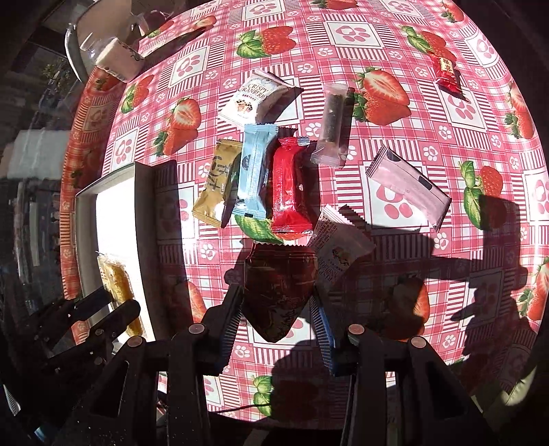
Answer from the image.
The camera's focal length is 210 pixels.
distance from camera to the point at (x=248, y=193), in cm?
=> 19.6 cm.
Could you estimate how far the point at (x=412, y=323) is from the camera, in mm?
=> Around 186 mm.
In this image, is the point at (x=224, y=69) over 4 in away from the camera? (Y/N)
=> Y.
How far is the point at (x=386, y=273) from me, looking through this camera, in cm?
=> 19.4 cm.
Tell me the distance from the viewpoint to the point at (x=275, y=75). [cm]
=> 20.9 cm from the camera.
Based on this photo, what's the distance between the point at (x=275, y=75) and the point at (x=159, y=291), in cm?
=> They're about 31.5 cm apart.
